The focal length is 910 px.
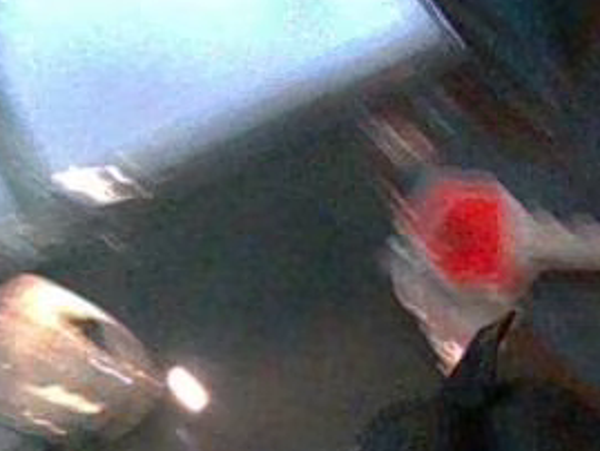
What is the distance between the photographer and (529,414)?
3.11 inches

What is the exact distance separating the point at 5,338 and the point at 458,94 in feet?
0.301

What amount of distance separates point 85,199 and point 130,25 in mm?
35

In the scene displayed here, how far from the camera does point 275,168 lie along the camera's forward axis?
17.0cm

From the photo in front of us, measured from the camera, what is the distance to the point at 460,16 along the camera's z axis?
7.07 inches

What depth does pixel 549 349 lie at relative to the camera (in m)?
0.153

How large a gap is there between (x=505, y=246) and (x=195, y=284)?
55 mm

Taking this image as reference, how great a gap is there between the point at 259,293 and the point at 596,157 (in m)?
0.067

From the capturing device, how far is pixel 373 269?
0.161 m

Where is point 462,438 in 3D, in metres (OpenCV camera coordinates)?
(0.014, 0.019, 0.077)

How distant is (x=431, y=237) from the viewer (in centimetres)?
16.2

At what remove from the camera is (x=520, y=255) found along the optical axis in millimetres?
159

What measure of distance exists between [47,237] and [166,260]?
0.021 m

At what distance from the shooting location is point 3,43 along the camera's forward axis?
178 millimetres

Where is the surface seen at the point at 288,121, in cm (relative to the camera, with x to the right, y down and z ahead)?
(-0.2, -1.9, 17.3)

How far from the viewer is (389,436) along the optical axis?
0.255 ft

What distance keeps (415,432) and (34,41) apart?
126mm

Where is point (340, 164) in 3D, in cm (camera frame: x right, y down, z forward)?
(0.8, -1.1, 16.9)
